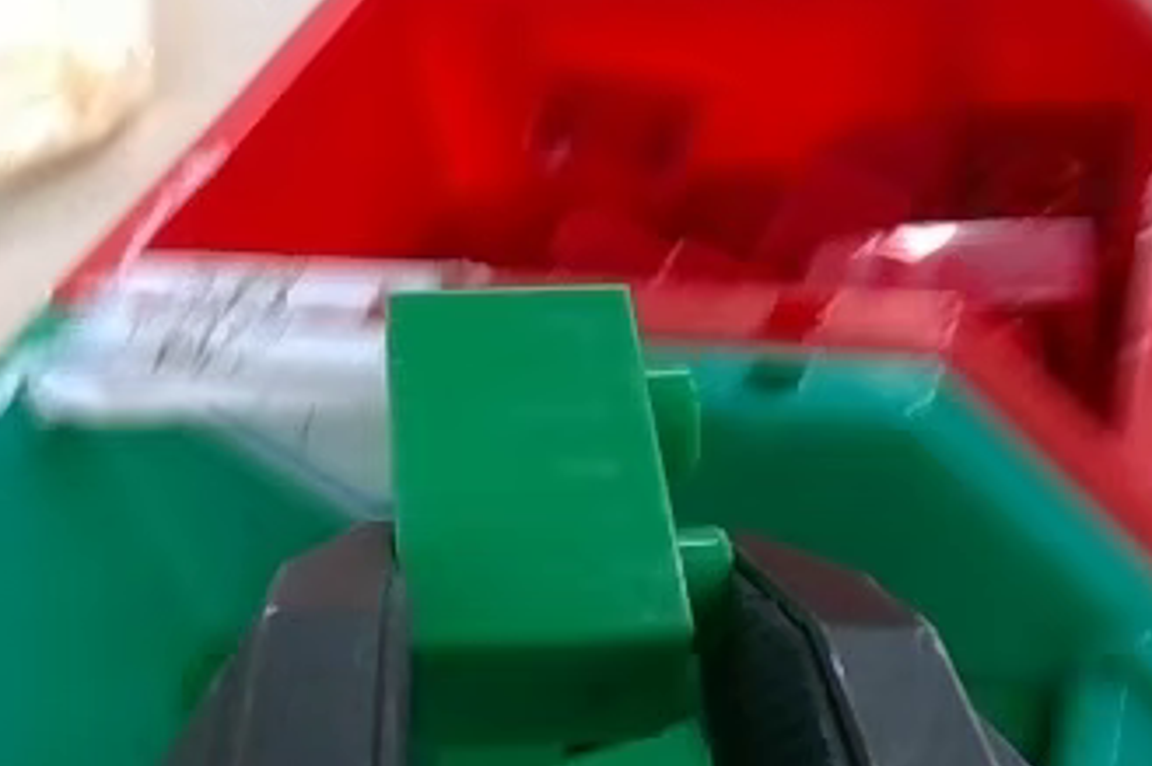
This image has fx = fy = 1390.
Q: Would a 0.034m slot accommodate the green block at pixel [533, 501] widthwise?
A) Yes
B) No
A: A
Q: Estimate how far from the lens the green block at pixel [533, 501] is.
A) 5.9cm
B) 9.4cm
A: B
